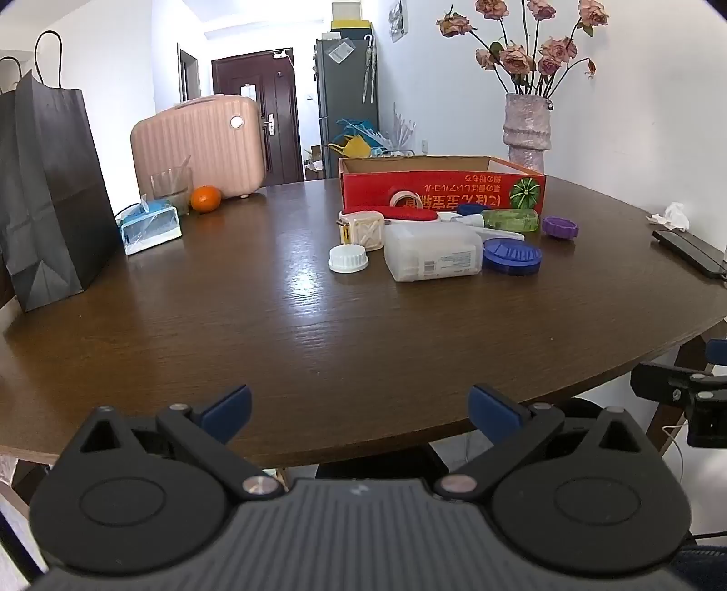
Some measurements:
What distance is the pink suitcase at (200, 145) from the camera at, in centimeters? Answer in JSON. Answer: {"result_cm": 61.5}
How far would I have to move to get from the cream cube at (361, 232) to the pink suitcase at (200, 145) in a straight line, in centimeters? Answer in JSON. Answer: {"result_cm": 50.2}
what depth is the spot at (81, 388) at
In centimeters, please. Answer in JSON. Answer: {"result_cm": 19.5}
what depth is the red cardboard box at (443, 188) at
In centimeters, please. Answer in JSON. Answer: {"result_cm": 46.6}
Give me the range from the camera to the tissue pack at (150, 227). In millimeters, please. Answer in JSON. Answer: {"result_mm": 459}
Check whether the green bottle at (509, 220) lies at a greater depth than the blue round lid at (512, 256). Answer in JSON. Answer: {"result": true}
